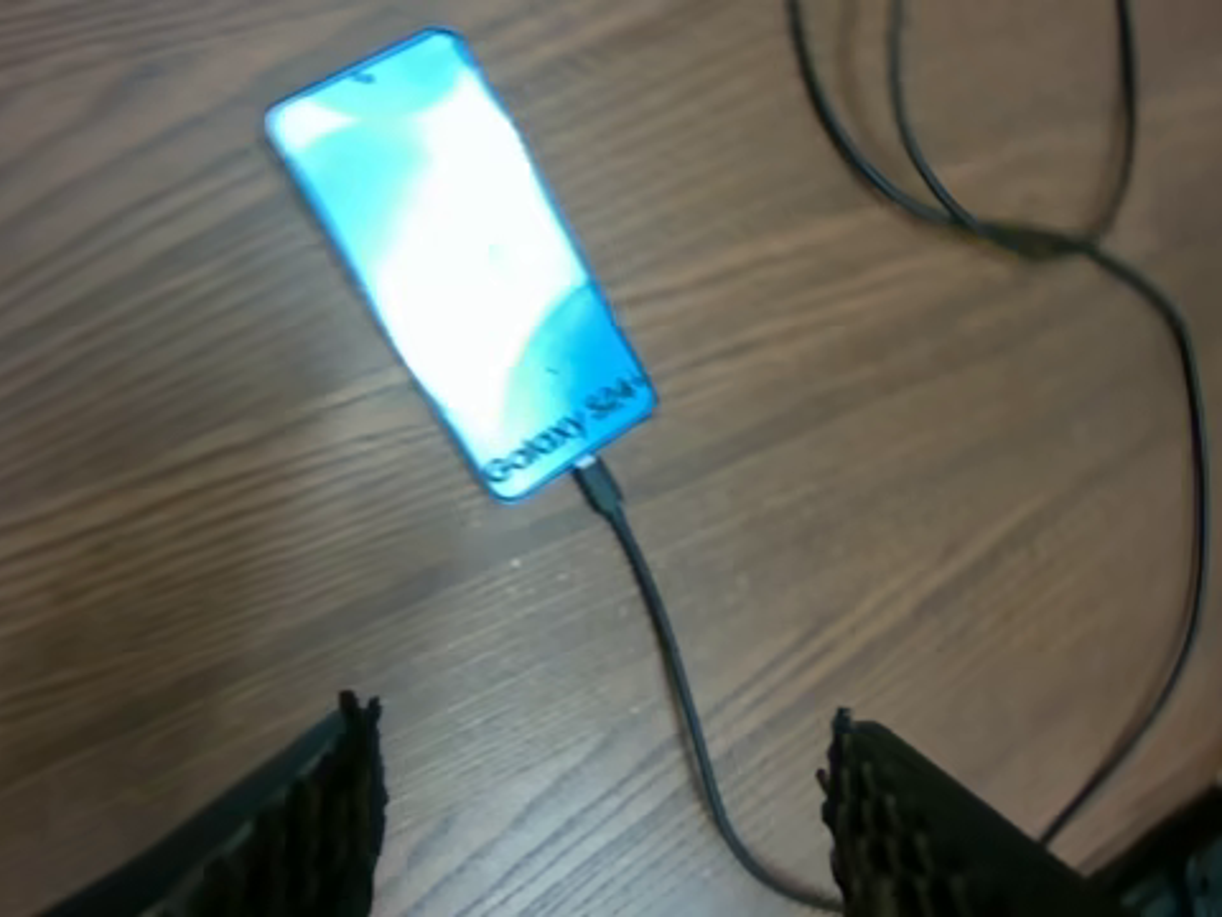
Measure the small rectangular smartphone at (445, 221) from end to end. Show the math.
True size ≈ 15.5 cm
Edge pixels: (353, 68), (585, 454)
Size in the image = √((585 − 353)² + (454 − 68)²) = 450 px
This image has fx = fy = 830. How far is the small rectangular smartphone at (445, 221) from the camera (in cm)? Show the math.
Depth = focal length × true size ÷ size in the image = 830 × 15.5 ÷ 450 = 28.6 cm
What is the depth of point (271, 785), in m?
0.073
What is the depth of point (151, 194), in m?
0.267
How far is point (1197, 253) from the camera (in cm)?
42.5
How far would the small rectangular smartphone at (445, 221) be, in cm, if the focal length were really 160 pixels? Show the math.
Depth = focal length × true size ÷ size in the image = 160 × 15.5 ÷ 450 = 5.5 cm
